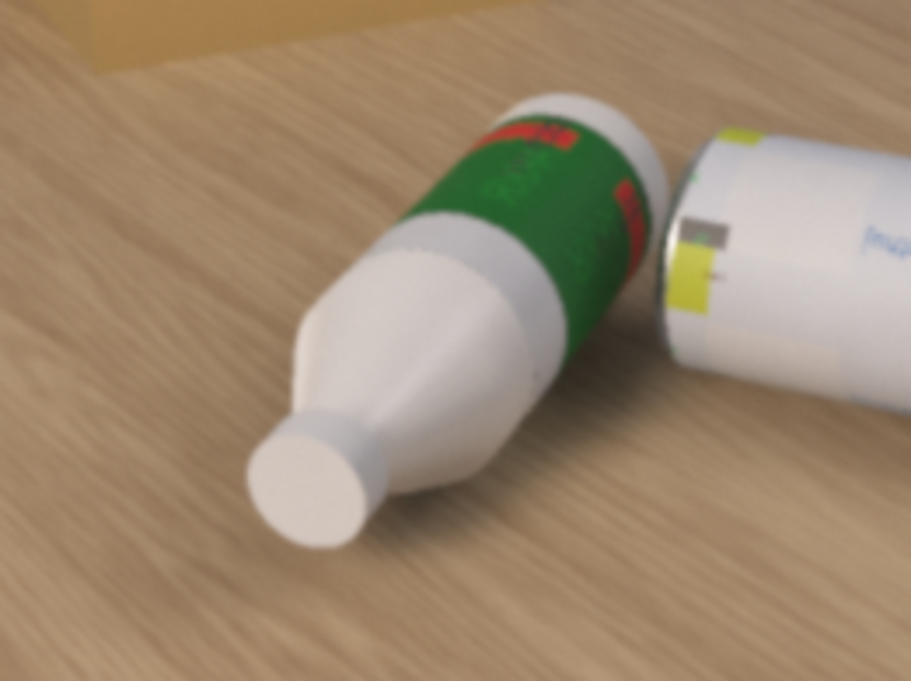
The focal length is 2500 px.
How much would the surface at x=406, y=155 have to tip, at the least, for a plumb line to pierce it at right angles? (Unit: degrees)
0
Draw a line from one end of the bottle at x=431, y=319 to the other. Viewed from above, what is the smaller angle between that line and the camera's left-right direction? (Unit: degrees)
67
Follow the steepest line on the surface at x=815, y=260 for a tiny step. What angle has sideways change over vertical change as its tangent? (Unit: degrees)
31
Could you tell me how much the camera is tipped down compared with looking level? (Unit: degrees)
28
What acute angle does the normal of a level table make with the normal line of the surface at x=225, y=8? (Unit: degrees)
90
